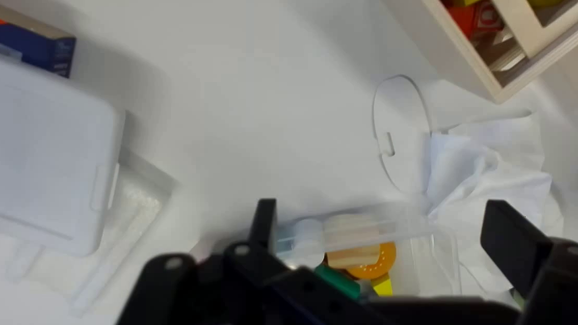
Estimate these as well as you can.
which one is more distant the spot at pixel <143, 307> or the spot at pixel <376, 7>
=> That's the spot at pixel <376, 7>.
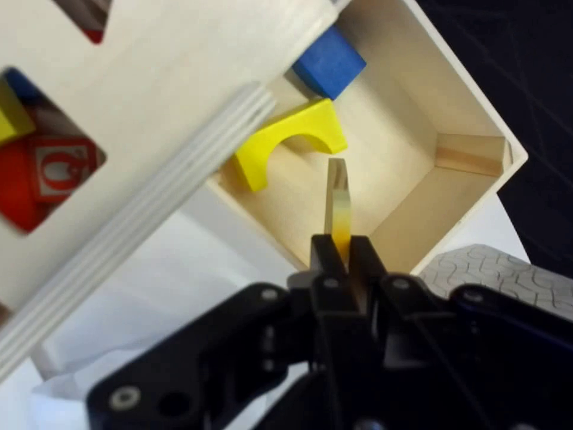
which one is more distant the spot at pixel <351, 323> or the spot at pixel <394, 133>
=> That's the spot at pixel <394, 133>.
